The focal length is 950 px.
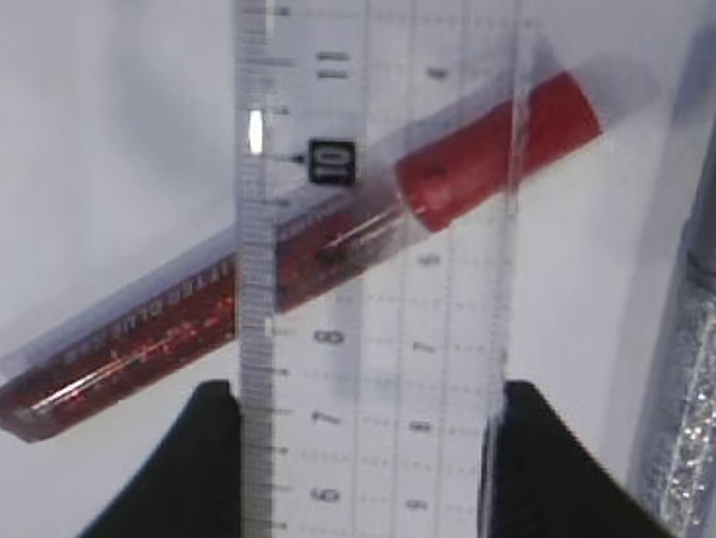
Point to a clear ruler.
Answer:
[377,166]

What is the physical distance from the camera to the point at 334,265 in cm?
11.6

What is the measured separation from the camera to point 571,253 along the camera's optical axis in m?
0.17

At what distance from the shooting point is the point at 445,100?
10.7 centimetres

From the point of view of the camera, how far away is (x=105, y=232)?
182 mm

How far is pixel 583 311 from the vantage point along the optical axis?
17.5 centimetres

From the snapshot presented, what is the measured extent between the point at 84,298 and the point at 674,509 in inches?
4.69

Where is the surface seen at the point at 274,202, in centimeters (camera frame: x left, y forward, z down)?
(1.0, 11.4, -0.8)

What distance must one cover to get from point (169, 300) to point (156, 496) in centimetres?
9.0

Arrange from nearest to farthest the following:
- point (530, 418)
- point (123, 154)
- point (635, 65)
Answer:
1. point (530, 418)
2. point (635, 65)
3. point (123, 154)

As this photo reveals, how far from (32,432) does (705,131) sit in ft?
0.46

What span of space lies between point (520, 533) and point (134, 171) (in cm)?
10.8

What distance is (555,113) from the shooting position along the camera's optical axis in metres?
0.15

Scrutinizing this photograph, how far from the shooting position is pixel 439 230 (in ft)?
0.37

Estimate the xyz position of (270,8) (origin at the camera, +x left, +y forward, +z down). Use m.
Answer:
(0.010, 0.105, -0.029)

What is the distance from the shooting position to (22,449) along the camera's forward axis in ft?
0.69

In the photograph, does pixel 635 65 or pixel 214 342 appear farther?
pixel 214 342

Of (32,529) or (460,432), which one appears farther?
(32,529)

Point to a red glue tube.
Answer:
[226,294]
